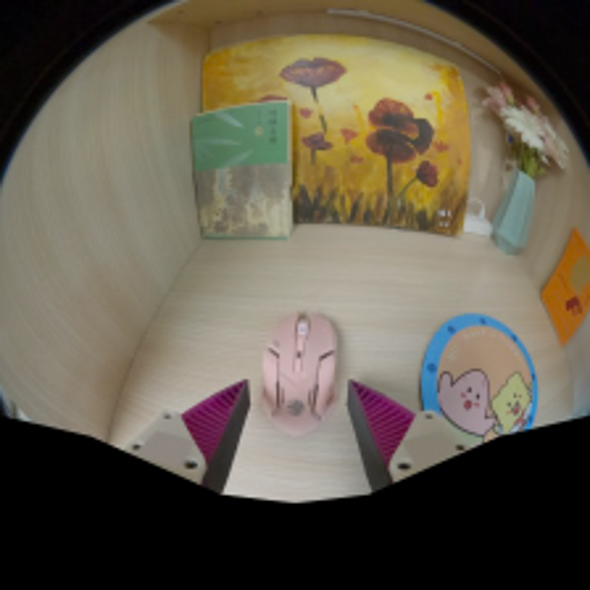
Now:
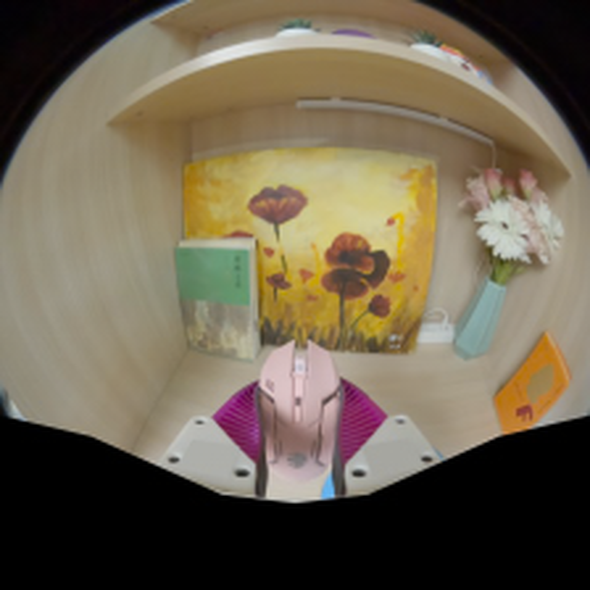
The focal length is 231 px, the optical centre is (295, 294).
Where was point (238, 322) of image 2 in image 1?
[270, 186]
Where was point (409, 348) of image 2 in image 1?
[457, 230]
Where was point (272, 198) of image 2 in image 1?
[308, 67]
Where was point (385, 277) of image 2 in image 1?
[430, 145]
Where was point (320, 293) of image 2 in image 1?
[365, 154]
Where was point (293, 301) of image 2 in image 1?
[335, 163]
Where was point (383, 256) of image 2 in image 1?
[426, 125]
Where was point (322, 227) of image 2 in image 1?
[363, 91]
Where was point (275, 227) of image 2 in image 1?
[312, 90]
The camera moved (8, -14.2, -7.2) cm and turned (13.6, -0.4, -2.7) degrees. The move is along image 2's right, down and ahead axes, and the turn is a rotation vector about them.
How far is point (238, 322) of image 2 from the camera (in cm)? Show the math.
Same point in image 1: (270, 186)
Lens distortion: too large to triangulate
Depth ≈ 43.8 cm
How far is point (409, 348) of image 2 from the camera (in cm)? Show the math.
Same point in image 1: (457, 230)
Lens distortion: too large to triangulate
Depth ≈ 44.3 cm
